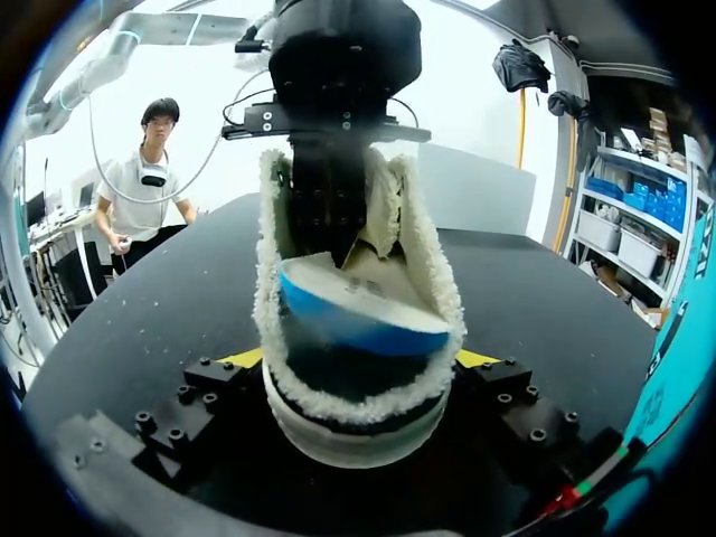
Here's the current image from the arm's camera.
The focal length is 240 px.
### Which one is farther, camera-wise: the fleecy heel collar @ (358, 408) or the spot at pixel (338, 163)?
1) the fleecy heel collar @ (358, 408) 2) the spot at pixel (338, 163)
2)

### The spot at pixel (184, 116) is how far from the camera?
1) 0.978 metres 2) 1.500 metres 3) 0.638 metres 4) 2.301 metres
1)

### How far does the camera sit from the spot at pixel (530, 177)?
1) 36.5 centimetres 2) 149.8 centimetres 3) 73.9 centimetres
1)

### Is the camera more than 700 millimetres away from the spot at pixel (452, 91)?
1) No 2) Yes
2)

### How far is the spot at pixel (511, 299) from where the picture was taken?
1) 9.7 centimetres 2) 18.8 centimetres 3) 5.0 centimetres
2)

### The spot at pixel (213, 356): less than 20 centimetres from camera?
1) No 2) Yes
2)

